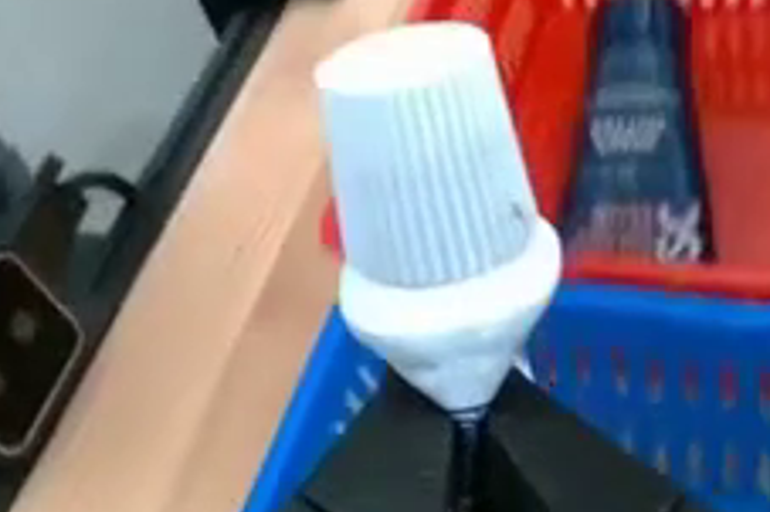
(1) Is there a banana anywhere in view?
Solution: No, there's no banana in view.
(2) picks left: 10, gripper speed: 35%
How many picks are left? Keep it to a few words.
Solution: 10 picks left
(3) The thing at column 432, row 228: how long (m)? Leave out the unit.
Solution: 0.034
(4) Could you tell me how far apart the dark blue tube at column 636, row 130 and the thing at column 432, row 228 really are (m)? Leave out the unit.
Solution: 0.203
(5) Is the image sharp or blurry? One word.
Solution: Blurry
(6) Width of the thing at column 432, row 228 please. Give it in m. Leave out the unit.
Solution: 0.017
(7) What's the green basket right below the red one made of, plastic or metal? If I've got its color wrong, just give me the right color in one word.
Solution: Blue
